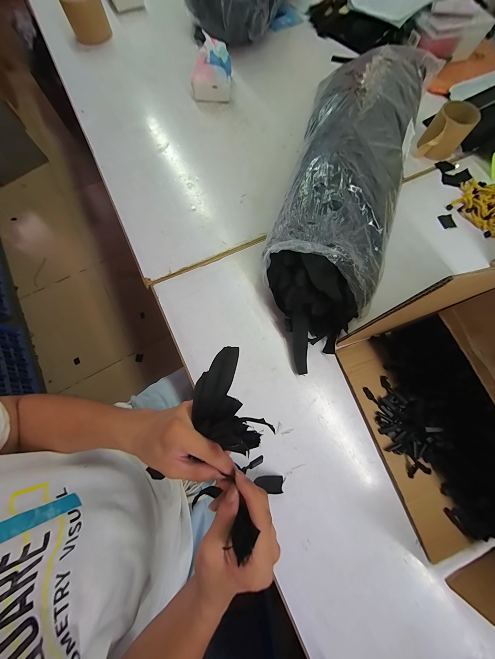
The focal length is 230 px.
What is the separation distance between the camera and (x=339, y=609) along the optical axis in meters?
0.317

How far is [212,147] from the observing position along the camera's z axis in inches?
22.76

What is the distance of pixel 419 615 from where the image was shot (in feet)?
1.037

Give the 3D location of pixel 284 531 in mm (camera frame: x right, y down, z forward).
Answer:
(54, 300, 336)

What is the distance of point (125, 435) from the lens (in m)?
0.255

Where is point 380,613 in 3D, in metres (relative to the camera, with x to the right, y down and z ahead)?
(0.183, 0.393, 0.313)

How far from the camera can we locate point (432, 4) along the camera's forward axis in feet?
1.946

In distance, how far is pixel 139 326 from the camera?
1.252 metres

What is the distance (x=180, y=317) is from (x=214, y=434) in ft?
0.841

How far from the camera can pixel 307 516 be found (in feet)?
1.130

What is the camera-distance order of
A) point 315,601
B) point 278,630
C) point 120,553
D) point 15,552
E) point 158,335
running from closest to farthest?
point 15,552
point 120,553
point 315,601
point 278,630
point 158,335

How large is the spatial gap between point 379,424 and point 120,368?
3.900 feet

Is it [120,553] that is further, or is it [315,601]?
[315,601]

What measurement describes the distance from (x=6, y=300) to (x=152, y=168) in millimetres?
1298

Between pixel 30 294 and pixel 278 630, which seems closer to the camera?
pixel 278 630

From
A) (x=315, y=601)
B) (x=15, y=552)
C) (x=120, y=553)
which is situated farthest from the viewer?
(x=315, y=601)

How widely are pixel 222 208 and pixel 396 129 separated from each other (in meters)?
0.359

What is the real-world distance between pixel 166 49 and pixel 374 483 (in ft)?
4.163

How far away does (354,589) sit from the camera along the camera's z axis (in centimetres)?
32.2

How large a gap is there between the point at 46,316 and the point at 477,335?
173.1 centimetres

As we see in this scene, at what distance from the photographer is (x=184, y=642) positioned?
220 mm

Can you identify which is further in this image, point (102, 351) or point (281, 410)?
point (102, 351)

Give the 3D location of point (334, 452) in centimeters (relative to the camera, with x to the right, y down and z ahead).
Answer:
(14.2, 20.2, 37.2)
